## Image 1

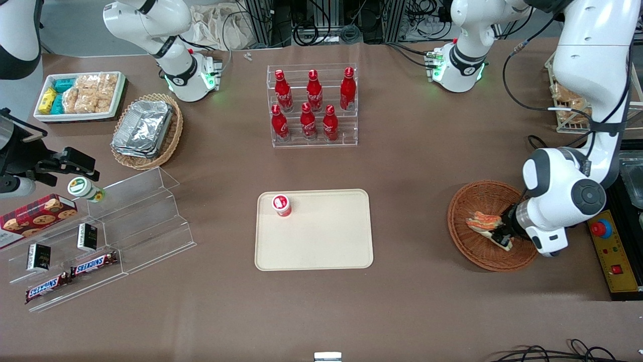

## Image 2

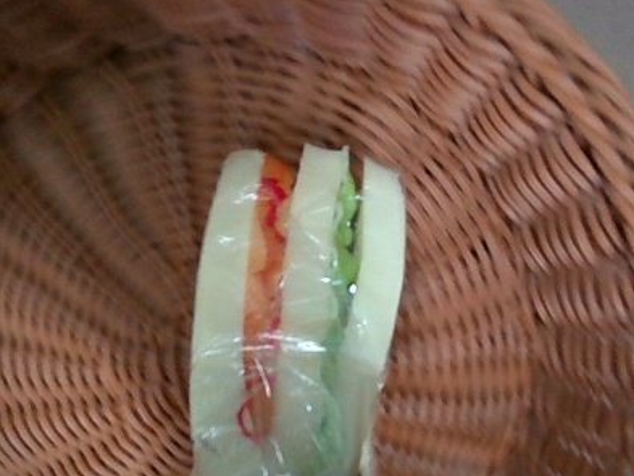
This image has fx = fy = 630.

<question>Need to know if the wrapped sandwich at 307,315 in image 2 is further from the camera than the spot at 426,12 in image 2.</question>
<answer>No</answer>
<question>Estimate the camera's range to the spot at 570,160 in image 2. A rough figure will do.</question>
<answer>About 17 centimeters</answer>
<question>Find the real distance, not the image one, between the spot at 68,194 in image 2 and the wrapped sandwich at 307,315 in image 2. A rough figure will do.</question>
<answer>About 11 centimeters</answer>
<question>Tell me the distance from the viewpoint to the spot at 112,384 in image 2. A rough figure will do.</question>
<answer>About 22 centimeters</answer>
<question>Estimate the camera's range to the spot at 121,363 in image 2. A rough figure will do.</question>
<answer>About 22 centimeters</answer>
